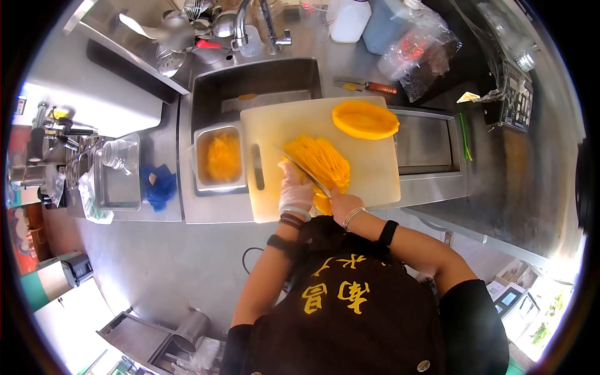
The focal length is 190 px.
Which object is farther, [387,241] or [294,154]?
[294,154]

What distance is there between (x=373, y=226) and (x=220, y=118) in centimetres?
71.2

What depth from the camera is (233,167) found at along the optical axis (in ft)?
1.698

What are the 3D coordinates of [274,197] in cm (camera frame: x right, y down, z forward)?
(-6.0, 2.4, 47.9)

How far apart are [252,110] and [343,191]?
313 millimetres

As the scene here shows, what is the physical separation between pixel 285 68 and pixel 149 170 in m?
0.655

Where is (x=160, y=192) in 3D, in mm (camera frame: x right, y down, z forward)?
(-437, 14, 493)

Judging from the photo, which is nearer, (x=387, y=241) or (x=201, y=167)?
(x=387, y=241)

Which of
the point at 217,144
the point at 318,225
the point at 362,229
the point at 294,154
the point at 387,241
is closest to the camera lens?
the point at 387,241

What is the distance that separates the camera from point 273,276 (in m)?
0.314

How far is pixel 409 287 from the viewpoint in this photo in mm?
326

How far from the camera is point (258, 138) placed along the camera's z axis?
467 millimetres

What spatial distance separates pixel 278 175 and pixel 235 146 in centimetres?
16.5

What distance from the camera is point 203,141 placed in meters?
0.512

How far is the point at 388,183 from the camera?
1.511ft

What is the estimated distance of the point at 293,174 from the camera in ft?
1.468

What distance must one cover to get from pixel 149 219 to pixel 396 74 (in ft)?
3.092

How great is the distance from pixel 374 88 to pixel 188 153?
58.1 cm

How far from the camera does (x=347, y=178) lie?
47.1 centimetres

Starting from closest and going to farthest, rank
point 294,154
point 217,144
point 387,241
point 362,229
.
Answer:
point 387,241 → point 362,229 → point 294,154 → point 217,144

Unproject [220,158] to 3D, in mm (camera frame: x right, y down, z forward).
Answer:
(-224, -85, 515)

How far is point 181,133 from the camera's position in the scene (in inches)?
19.68

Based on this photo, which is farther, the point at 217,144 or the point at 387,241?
the point at 217,144
